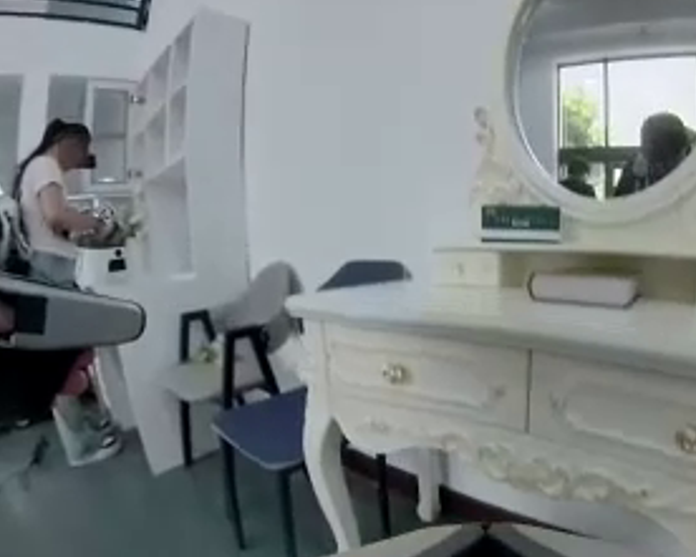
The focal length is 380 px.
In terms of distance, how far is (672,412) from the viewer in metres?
0.269

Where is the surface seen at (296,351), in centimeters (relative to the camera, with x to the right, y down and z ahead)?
(-20.1, 27.2, 149.5)

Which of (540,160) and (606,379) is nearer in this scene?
(606,379)

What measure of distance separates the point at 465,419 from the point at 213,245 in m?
1.443

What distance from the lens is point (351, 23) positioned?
115.8 centimetres

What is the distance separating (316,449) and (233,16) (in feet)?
5.833

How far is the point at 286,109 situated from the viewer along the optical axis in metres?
1.460

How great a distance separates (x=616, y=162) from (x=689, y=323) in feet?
1.386

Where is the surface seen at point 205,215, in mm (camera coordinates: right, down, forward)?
(-591, -261, 1668)

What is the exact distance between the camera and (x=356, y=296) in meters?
0.741

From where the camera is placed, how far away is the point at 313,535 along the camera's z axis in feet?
3.654

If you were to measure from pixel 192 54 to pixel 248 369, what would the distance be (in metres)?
1.271

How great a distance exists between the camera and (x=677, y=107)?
518 mm

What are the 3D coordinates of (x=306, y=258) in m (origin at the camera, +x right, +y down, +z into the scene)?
(-0.149, -0.072, 1.442)

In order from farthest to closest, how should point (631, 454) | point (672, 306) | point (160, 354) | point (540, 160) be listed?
1. point (160, 354)
2. point (540, 160)
3. point (672, 306)
4. point (631, 454)

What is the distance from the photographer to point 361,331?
606mm

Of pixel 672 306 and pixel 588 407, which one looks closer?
pixel 588 407

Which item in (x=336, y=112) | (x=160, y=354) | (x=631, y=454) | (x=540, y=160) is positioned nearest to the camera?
(x=631, y=454)

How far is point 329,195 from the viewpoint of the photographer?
51.21 inches

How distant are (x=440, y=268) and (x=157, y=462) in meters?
1.454

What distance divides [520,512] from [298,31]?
5.923 ft

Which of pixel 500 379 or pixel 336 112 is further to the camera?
pixel 336 112

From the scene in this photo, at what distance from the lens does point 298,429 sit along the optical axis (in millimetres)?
958
